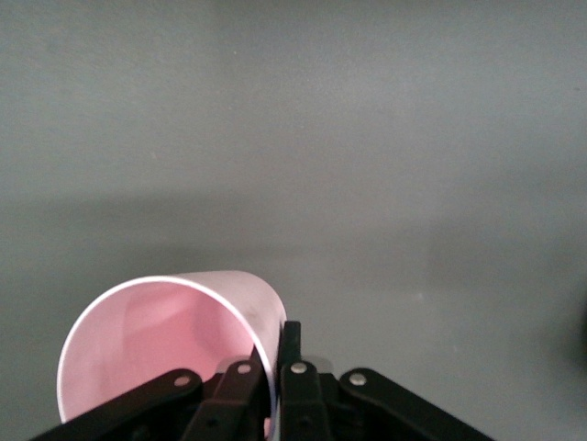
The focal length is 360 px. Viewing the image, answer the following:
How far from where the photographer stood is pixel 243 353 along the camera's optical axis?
235 millimetres

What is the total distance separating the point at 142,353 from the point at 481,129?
1.120ft

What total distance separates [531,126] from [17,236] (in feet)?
1.669

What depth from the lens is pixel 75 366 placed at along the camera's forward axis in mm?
141

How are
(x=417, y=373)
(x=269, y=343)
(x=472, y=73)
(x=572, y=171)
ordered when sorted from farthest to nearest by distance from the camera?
(x=417, y=373)
(x=572, y=171)
(x=472, y=73)
(x=269, y=343)

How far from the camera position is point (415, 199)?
0.356 meters

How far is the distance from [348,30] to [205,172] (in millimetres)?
179

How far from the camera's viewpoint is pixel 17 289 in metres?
0.353

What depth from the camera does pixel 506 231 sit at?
37.2 cm

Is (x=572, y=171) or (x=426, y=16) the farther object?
(x=572, y=171)

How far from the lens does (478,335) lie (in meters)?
0.407

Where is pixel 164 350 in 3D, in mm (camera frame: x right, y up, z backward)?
(-70, -68, -188)

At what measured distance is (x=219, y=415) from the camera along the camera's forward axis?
0.090 m

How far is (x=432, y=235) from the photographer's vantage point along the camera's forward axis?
1.207 ft

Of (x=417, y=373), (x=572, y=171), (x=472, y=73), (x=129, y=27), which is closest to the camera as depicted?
(x=129, y=27)

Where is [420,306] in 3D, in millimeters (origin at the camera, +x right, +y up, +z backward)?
(138, -93, -391)

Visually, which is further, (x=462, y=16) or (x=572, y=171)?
(x=572, y=171)

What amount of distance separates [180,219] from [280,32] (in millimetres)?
193

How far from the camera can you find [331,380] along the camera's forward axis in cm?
12.0

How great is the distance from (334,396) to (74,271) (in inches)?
13.19

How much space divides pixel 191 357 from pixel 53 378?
28.6 centimetres

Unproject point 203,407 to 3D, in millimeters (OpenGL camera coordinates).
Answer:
(-25, -49, -94)

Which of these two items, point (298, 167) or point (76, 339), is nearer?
point (76, 339)
